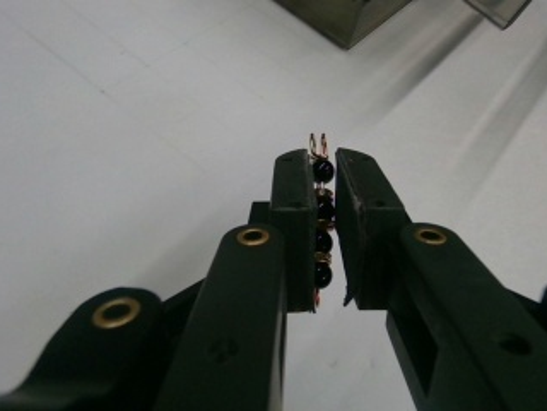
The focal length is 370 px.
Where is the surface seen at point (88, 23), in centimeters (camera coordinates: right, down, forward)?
(-11.2, -11.1, 23.3)

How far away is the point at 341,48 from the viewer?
25.2 centimetres

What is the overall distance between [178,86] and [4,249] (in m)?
0.118

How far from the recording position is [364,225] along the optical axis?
77 mm

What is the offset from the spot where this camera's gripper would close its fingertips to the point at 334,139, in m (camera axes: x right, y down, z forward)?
(0.022, -0.034, 0.107)

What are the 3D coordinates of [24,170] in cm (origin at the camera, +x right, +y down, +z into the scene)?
(-11.6, -1.6, 18.3)

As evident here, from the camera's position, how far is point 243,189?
0.630 ft

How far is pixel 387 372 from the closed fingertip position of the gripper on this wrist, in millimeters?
100

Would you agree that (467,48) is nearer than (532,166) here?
No

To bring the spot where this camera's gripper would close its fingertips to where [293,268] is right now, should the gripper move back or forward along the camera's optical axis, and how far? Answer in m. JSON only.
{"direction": "back", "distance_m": 0.027}

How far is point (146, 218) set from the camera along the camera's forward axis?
179 mm

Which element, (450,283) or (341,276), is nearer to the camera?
(450,283)

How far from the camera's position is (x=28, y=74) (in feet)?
0.687

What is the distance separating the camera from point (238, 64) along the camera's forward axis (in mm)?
233

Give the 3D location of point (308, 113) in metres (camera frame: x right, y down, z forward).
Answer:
(0.021, -0.055, 0.221)

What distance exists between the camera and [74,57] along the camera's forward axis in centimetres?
22.0

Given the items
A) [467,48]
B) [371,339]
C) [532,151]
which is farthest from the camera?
[467,48]

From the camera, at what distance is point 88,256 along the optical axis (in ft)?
0.550

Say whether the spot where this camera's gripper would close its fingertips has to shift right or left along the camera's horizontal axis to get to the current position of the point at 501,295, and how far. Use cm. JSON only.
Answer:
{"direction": "right", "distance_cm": 2.2}

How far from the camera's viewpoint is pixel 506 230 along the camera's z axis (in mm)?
200

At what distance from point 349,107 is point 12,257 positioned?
0.188 m

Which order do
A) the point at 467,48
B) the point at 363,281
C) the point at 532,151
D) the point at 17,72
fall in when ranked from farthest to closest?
the point at 467,48 > the point at 532,151 > the point at 17,72 > the point at 363,281

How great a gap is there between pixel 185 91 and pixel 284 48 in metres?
0.074

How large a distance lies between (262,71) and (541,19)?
0.264 meters

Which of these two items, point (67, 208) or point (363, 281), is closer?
point (363, 281)

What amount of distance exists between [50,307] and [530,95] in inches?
12.60
